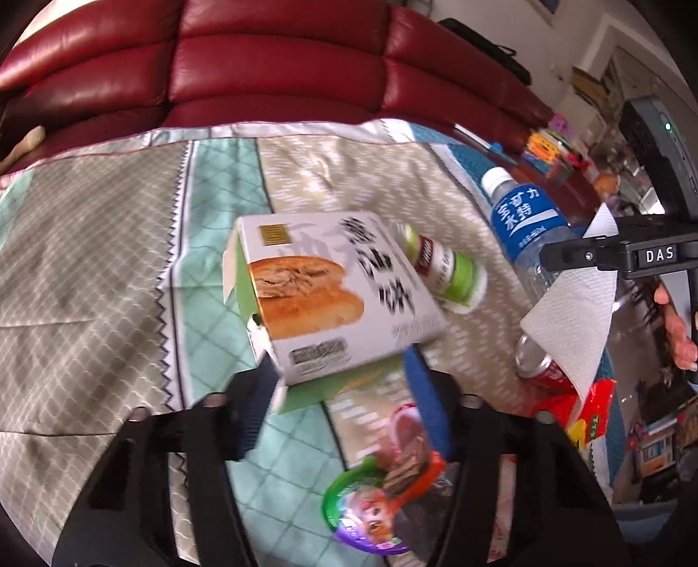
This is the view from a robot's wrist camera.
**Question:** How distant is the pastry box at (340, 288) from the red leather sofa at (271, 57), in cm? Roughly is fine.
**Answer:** The vector from the red leather sofa at (271, 57) to the pastry box at (340, 288) has a length of 82 cm.

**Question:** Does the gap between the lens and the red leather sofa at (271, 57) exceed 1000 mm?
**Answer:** nope

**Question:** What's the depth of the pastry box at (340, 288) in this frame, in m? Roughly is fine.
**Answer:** The pastry box at (340, 288) lies at roughly 0.13 m from the camera.

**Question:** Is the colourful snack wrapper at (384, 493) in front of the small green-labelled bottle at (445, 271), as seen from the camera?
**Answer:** yep

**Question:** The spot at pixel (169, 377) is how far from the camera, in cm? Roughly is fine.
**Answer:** Measured from the camera, the spot at pixel (169, 377) is 13 cm away.

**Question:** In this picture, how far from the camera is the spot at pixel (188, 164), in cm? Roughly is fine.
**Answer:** The camera sees the spot at pixel (188, 164) at a depth of 24 cm.

